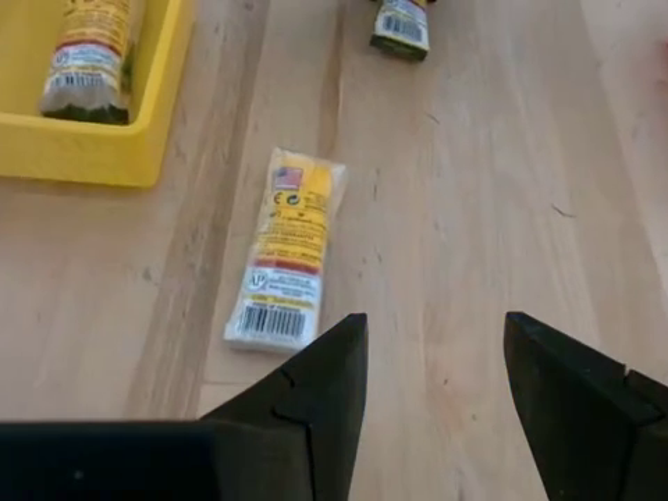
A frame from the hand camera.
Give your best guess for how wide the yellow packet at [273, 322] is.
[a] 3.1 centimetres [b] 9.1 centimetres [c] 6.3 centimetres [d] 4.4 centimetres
a
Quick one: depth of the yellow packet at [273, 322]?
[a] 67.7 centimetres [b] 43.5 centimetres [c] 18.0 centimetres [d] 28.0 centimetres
c
